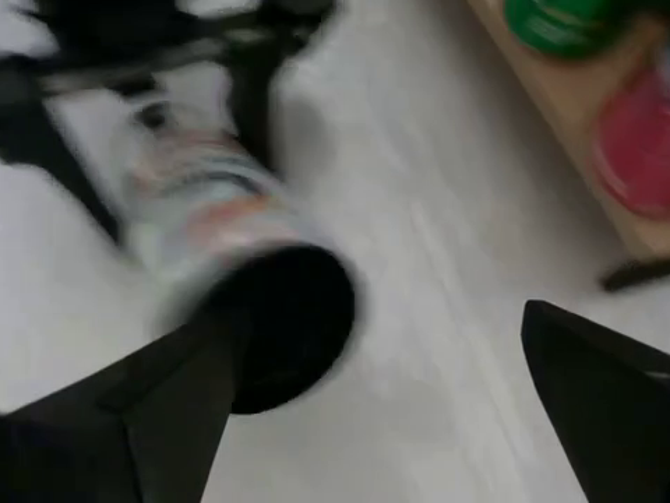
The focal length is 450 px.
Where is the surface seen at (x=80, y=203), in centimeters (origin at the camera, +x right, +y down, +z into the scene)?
(-11.0, -2.1, 19.6)

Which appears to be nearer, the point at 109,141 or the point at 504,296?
the point at 504,296

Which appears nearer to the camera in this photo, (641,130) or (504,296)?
(641,130)

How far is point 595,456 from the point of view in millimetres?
80

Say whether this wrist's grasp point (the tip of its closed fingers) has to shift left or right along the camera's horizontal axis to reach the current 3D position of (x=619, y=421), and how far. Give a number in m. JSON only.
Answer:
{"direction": "right", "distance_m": 0.034}

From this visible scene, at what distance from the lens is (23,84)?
154 millimetres

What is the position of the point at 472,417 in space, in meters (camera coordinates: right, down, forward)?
(0.066, 0.079, 0.215)

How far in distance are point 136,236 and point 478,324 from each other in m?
0.164

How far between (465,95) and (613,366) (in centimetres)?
22.8

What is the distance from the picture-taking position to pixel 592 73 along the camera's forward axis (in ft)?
0.708

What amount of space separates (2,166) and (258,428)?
0.212 meters

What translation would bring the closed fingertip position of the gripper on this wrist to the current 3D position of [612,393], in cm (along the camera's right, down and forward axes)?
(3.4, 0.5, -3.5)

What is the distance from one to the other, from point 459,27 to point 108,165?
23.1 centimetres

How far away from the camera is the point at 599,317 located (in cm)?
22.5

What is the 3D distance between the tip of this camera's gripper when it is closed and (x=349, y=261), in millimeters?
134

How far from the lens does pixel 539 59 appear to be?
0.221 metres

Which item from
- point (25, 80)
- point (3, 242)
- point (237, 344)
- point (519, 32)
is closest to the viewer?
point (237, 344)

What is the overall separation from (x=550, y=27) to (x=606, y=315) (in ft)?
0.466

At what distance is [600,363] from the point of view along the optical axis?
3.02 inches

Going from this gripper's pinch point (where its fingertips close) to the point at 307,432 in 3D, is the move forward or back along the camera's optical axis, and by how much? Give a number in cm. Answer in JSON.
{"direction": "forward", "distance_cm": 10.8}

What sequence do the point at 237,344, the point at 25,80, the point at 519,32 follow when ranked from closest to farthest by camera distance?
the point at 237,344 → the point at 25,80 → the point at 519,32

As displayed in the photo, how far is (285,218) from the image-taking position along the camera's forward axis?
0.153 meters

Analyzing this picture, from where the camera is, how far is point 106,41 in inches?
6.60

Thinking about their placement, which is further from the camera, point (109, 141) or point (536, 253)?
point (109, 141)

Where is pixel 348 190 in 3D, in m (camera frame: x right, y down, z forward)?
(0.008, -0.034, 0.254)

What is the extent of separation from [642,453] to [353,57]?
262mm

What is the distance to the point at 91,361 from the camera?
0.231m
